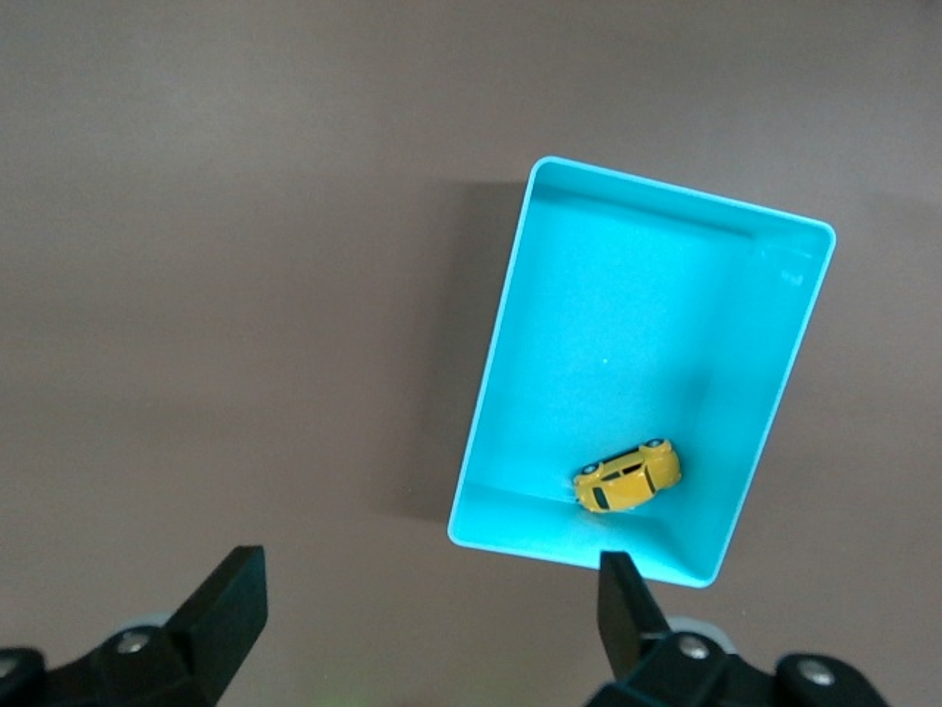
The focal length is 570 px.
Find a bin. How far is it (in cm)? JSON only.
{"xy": [508, 383], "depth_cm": 55.1}
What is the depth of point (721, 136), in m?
0.503
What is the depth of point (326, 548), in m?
0.582
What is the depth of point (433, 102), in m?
0.491
